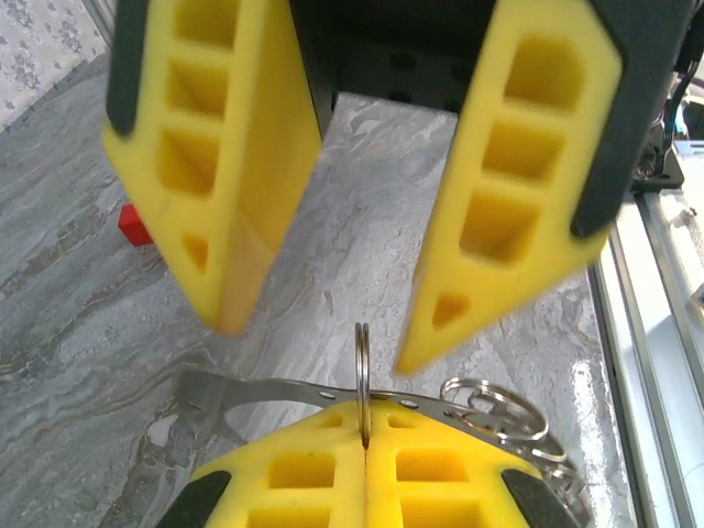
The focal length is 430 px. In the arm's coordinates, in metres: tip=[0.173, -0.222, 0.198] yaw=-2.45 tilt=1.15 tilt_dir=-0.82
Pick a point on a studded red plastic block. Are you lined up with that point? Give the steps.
Studded red plastic block: pixel (130, 224)
Where the gripper would land if lowered vertically: below the picture
Offset right in the picture ≈ -0.235 m
Offset up in the picture ≈ 0.246 m
Picture right, in the arm's axes = (cos(yaw), sin(yaw)) = (cos(-2.45), sin(-2.45)) = (-0.770, -0.638)
Picture up, in the arm's axes = (-sin(yaw), cos(yaw)) = (0.638, -0.770)
Move = offset right × picture right + offset up × picture up = -0.235 × (-0.770, -0.638) + 0.246 × (0.638, -0.770) = (0.338, -0.039) m
New position = tip + move = (0.173, -0.222) + (0.338, -0.039) = (0.511, -0.261) m
Length of the move = √(0.338² + (-0.039)²) = 0.340 m
Lined up (within 0.02 m)? 0.340 ≥ 0.02, so no
